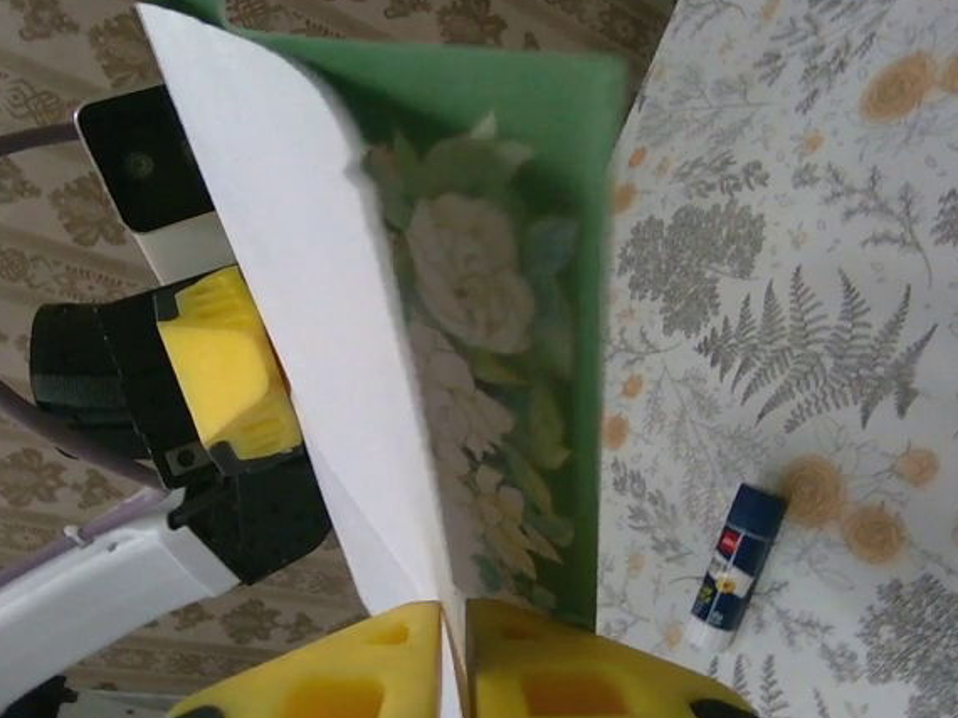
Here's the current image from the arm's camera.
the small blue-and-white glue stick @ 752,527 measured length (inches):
4
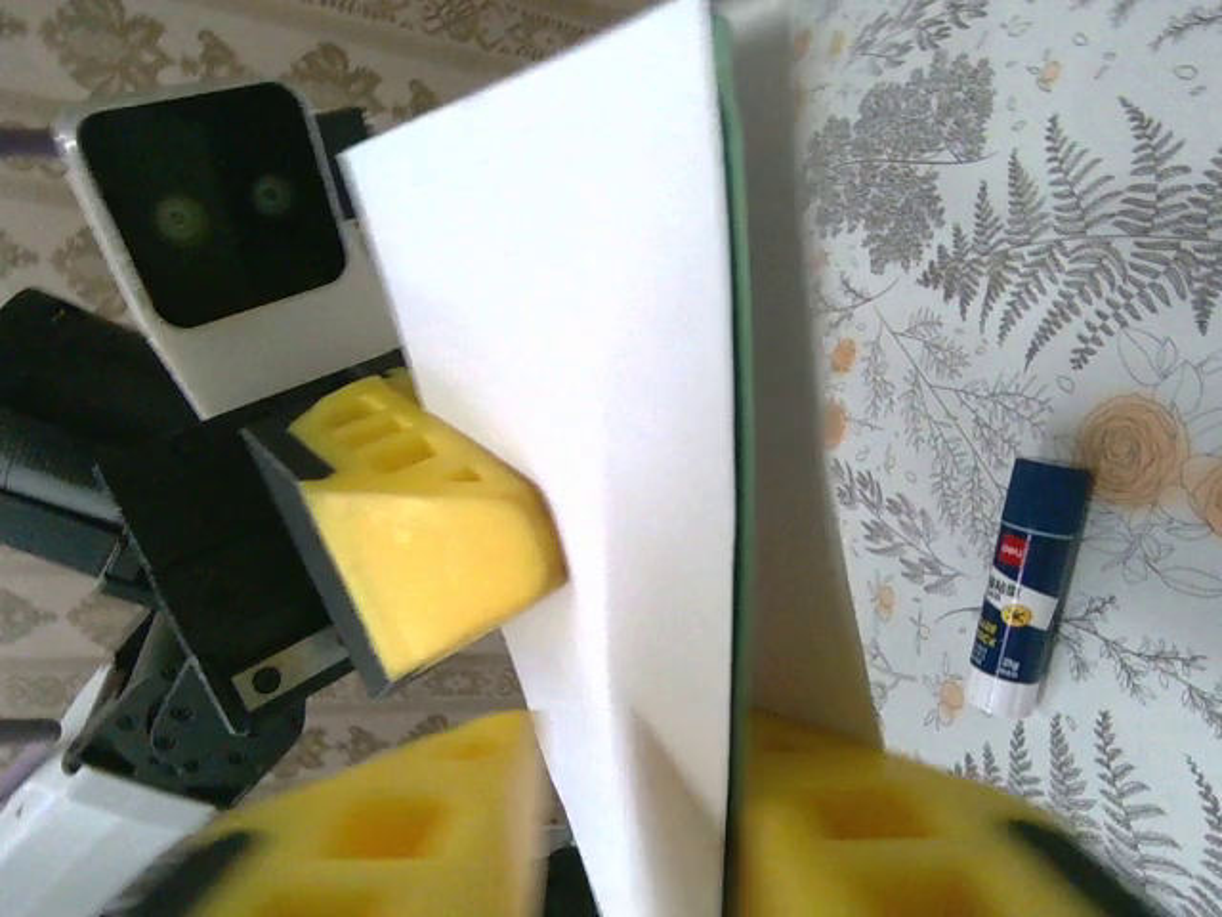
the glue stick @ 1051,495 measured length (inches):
4
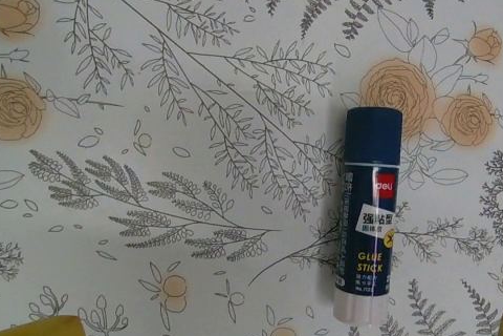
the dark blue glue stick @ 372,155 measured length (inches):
4
